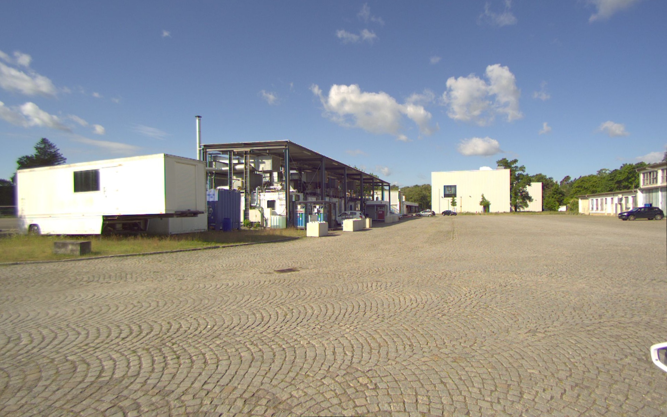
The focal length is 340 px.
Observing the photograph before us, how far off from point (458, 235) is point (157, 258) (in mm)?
14852

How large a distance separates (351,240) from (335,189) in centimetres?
3109

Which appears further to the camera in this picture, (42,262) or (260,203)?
(260,203)

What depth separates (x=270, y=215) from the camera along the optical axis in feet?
88.6

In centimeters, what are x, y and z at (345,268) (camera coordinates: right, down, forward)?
(23, 141, 871)

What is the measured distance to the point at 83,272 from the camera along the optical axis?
8.78 meters

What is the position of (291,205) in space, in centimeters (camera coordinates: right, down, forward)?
(-371, -46, 2869)

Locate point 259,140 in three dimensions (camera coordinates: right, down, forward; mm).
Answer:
(-6408, -5685, 28673)

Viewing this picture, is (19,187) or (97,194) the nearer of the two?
(97,194)

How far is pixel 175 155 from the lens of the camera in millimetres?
15050

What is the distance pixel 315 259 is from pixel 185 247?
19.6 ft

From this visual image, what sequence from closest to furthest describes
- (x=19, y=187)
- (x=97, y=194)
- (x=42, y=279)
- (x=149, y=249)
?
(x=42, y=279) → (x=149, y=249) → (x=97, y=194) → (x=19, y=187)

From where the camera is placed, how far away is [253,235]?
17487 mm

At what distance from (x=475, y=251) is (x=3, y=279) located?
12690mm

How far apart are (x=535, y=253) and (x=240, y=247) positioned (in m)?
10.3

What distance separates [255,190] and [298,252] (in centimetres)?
1714

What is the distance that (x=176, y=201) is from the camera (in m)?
15.1

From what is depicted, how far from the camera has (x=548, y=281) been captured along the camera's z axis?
675cm

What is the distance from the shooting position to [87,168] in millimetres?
17927

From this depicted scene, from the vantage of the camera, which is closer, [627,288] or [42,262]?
[627,288]

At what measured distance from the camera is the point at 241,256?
11.3m

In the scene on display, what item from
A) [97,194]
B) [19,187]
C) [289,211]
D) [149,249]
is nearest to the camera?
[149,249]

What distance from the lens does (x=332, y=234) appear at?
2027 centimetres
